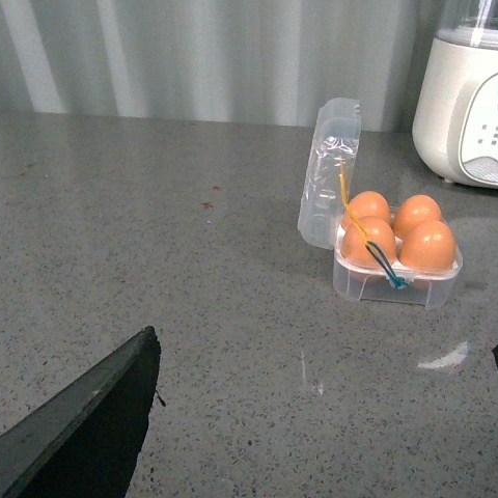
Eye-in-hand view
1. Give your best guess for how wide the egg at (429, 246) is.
I'd estimate 3.9 cm.
